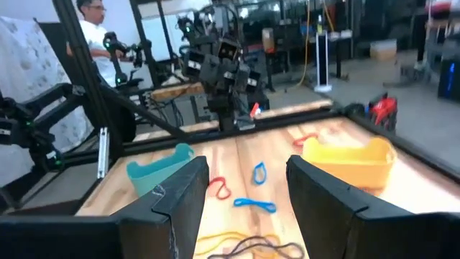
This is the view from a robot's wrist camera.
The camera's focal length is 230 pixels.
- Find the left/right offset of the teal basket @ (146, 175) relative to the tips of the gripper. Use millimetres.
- That's 184 mm to the left.
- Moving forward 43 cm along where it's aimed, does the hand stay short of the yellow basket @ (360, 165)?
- no
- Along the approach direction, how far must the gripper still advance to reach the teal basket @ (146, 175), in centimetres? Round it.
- About 32 cm, forward only.
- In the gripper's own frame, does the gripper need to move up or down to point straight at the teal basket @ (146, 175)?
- In the tool frame, the vertical direction toward the teal basket @ (146, 175) is down.
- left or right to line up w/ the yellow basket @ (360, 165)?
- Easy: right.
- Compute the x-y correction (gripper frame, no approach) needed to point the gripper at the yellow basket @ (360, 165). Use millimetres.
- Go 215 mm to the right and 147 mm down.
